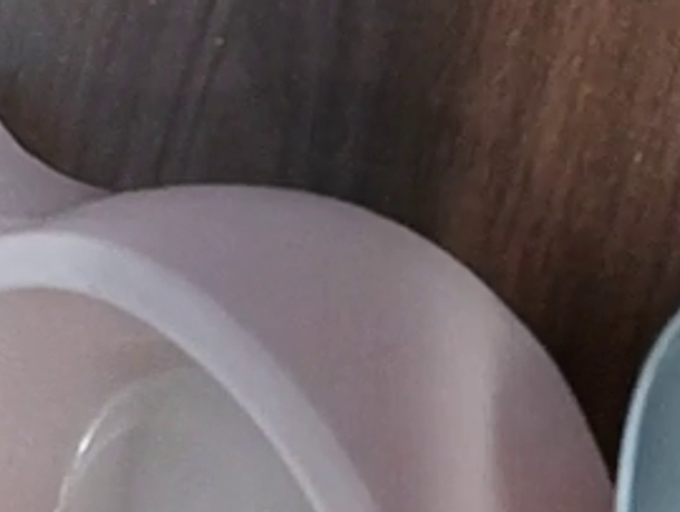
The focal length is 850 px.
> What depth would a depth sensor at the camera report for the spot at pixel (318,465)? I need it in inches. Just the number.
3.9
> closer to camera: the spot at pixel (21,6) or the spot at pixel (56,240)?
spot at pixel (56,240)
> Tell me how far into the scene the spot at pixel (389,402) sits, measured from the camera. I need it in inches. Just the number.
4.3
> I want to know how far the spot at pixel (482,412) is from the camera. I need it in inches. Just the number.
4.5
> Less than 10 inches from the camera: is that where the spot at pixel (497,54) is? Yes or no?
yes
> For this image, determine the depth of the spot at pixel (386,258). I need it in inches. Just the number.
5.3
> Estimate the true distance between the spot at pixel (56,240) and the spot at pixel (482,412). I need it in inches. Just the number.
2.6
